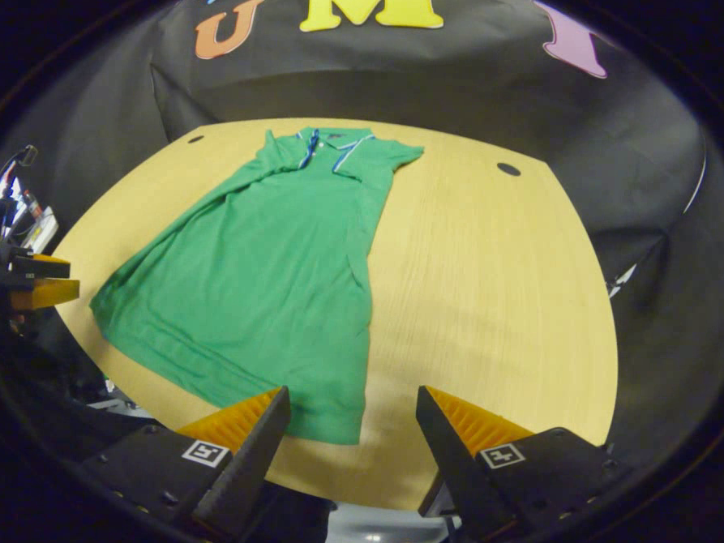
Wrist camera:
what's the real distance the shirt seen at [265, 283] to the point at [543, 388]
Measure in centimetres. Roughly is fine.
Around 30 cm, point to point.
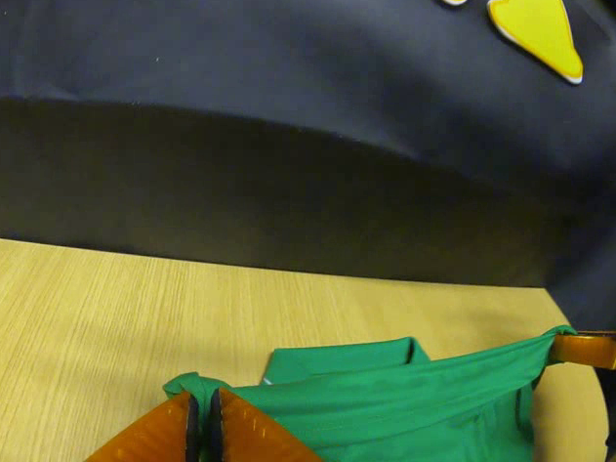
what's the real distance the green shirt seen at [423, 441] to the point at [228, 199]
Measure in centimetres. Roughly is fine.
Around 28 cm, point to point.
